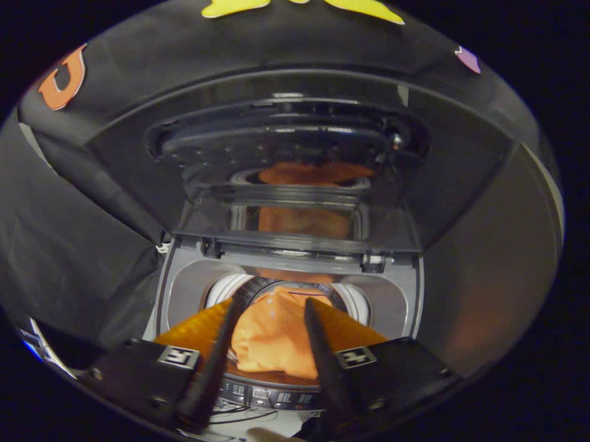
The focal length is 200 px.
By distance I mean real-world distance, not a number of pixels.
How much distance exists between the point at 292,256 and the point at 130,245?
1.065 metres

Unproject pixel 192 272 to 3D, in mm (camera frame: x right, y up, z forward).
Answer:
(-138, -80, 233)

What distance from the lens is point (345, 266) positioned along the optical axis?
8.50 inches

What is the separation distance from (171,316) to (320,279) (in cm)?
20.3

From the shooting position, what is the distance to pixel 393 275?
0.674ft

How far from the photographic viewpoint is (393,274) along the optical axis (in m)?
0.206

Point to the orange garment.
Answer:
(268, 338)

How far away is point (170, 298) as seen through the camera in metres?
0.197

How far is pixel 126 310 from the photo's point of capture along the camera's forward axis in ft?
2.555

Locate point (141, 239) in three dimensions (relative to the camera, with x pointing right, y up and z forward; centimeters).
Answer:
(-85.8, -11.6, 86.1)

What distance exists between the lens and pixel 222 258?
22.9 cm

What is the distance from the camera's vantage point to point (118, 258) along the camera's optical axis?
0.726m

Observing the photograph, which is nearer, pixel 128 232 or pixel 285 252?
pixel 285 252

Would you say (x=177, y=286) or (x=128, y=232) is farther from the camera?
(x=128, y=232)

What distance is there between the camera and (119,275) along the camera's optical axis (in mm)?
743

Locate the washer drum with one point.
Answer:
[354,298]

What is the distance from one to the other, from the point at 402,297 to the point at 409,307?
0.020 meters

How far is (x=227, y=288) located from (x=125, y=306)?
46.46 inches
